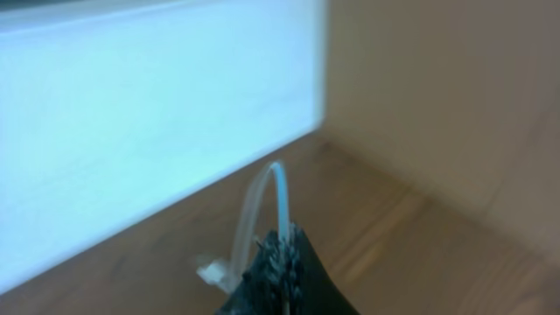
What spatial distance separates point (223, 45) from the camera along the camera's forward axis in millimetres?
476

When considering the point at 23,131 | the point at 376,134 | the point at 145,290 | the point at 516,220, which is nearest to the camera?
the point at 23,131

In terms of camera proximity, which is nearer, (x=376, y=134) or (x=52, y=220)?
(x=52, y=220)

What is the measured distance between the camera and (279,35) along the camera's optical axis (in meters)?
0.53

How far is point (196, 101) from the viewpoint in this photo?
1.629ft

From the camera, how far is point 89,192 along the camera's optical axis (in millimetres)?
463

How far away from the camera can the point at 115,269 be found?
0.46 m

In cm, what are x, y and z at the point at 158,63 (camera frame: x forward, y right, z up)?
(43.2, -18.1, 14.2)

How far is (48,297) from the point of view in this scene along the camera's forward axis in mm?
433

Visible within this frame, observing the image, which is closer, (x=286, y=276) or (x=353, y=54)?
(x=286, y=276)

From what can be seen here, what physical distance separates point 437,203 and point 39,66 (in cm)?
64.4

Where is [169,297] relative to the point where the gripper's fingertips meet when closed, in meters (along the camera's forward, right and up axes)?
(0.324, -0.160, -0.174)

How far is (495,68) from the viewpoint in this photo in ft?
1.32

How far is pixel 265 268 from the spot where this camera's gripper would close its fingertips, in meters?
0.03

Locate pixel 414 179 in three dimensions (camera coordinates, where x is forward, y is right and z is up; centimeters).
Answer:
(56.5, 27.3, -4.7)

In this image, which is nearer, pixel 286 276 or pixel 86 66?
pixel 286 276

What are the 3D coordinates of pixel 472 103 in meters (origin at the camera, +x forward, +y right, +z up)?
(0.448, 0.309, 0.084)

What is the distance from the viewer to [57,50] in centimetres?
35.6

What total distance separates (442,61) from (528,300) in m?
0.36

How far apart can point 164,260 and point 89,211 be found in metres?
0.15

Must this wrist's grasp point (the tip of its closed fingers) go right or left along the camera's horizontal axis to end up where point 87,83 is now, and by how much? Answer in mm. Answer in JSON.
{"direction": "left", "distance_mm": 264}

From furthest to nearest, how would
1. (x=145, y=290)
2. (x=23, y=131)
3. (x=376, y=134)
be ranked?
(x=376, y=134) > (x=145, y=290) > (x=23, y=131)

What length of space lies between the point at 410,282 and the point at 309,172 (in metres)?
0.28

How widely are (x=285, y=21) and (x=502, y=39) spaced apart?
0.34 meters

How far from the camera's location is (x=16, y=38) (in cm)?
33.1

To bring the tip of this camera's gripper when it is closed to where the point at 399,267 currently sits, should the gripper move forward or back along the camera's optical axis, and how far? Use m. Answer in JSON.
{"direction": "forward", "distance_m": 0.333}

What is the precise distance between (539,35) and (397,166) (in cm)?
31.0
